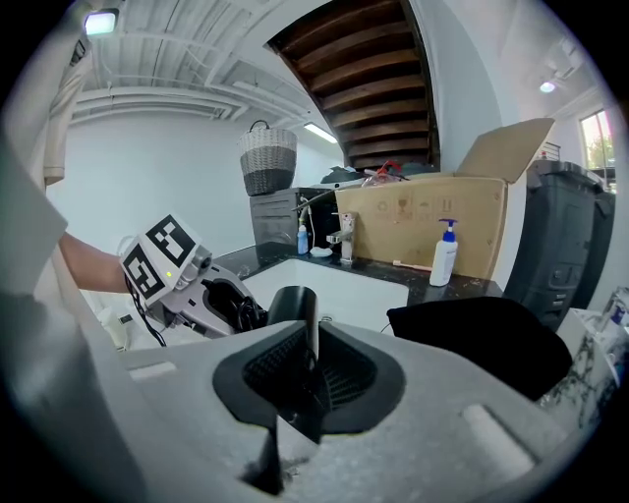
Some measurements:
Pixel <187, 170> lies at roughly 1.520 m from the camera.
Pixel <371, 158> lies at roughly 2.020 m from the camera.
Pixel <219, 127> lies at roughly 1.668 m from the camera.
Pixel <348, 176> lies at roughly 1.441 m from the camera.
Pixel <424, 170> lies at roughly 1.020 m from the camera.
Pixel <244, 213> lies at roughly 2.283 m from the camera.
